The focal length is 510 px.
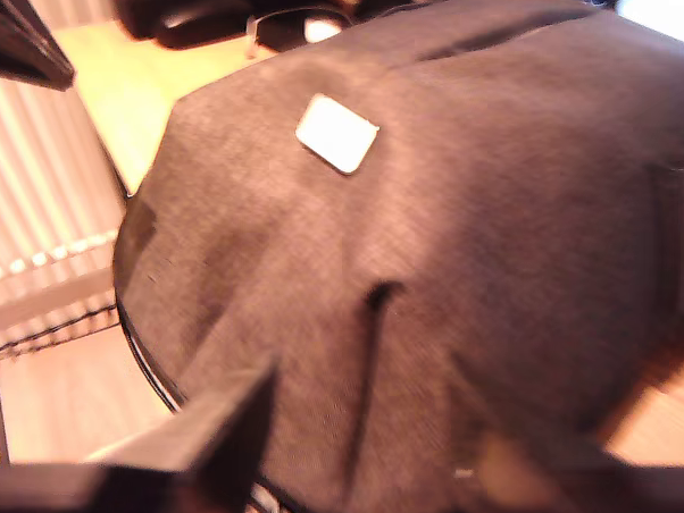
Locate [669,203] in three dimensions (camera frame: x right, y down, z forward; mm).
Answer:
(170, -27, 266)

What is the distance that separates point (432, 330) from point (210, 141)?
16.4 centimetres

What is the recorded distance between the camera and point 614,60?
30.4cm

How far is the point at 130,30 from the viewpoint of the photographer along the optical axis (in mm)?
743

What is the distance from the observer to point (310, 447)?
0.25 m

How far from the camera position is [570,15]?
1.154 feet

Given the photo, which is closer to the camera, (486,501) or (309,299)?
(486,501)

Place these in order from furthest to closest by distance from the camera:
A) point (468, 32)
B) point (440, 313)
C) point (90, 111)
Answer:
point (90, 111), point (468, 32), point (440, 313)

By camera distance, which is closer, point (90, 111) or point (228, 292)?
point (228, 292)

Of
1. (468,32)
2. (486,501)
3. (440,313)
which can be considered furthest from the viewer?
(468,32)

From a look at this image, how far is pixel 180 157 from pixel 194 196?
25 mm

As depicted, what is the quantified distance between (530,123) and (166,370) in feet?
0.81

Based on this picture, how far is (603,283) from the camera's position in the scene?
0.836 feet

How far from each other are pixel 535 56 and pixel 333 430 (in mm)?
242

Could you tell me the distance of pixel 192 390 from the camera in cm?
30.0

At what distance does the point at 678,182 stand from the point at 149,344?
310 millimetres

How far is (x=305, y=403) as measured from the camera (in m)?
0.25

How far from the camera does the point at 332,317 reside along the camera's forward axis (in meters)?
0.24

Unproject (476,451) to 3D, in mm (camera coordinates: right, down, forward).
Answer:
(27, 39, 102)

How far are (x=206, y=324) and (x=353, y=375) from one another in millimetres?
107

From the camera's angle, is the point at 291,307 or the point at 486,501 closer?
the point at 486,501

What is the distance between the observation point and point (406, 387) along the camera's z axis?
0.752 ft

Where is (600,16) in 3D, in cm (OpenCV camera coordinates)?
(18.0, -16.7, 35.6)
